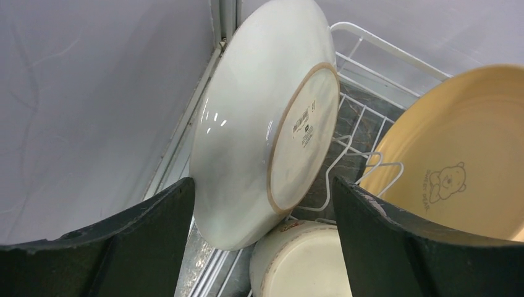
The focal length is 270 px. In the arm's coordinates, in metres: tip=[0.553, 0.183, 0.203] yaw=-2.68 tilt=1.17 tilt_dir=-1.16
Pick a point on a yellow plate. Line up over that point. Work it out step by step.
Yellow plate: pixel (453, 139)
Going straight down, the gripper lands at: (258, 189)
Gap right in the picture ≈ 0.183 m
Gap up in the picture ≈ 0.051 m
Picture right, in the arm's axes = (cos(yaw), sin(yaw)) = (cos(-2.68), sin(-2.68)) = (-0.895, -0.445)
Picture up, in the arm's axes = (-sin(yaw), cos(yaw)) = (0.445, -0.895)
Move = gap right × picture right + gap up × picture up = 0.183 × (-0.895, -0.445) + 0.051 × (0.445, -0.895) = (-0.141, -0.127) m
Goal = tip + move = (0.553, 0.183) + (-0.141, -0.127) = (0.412, 0.056) m
Length of the move = √((-0.141)² + (-0.127)²) = 0.190 m
Lined up before the move (within 0.02 m)? 0.190 ≥ 0.02, so no
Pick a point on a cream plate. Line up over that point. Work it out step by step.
Cream plate: pixel (266, 123)
Going straight down, the gripper lands at: (258, 189)
Gap right in the picture ≈ 0.003 m
Gap up in the picture ≈ 0.038 m
Picture right, in the arm's axes = (cos(yaw), sin(yaw)) = (cos(-2.68), sin(-2.68)) = (-0.895, -0.445)
Picture up, in the arm's axes = (-sin(yaw), cos(yaw)) = (0.445, -0.895)
Move = gap right × picture right + gap up × picture up = 0.003 × (-0.895, -0.445) + 0.038 × (0.445, -0.895) = (0.014, -0.035) m
Goal = tip + move = (0.553, 0.183) + (0.014, -0.035) = (0.567, 0.148) m
Length of the move = √(0.014² + (-0.035)²) = 0.038 m
Lined up before the move (within 0.02 m)? 0.038 ≥ 0.02, so no
